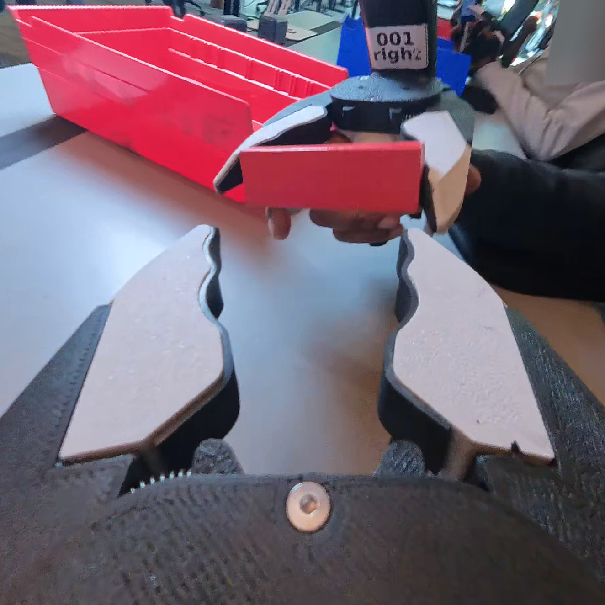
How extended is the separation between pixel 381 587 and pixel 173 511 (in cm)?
2.8

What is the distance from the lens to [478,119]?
0.731m

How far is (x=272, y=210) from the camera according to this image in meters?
0.229

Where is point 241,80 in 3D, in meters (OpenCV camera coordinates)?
(-0.083, -0.302, 0.464)

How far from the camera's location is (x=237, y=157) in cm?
18.9

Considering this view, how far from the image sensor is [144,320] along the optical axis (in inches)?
3.42

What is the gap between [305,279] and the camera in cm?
30.4

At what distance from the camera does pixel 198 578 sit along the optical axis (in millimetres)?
49

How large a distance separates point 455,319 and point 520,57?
3183 millimetres

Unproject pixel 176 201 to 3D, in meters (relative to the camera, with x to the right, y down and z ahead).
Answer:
(-0.119, -0.097, 0.339)

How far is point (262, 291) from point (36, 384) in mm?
214

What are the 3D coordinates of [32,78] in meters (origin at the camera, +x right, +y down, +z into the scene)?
(-0.354, -0.296, 0.456)

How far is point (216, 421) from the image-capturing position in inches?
3.02

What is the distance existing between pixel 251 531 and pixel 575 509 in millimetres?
47

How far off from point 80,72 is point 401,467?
1.438 ft

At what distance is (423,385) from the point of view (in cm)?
7.3

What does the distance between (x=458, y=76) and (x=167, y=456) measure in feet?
2.957

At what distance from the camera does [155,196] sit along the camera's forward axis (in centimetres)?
33.7
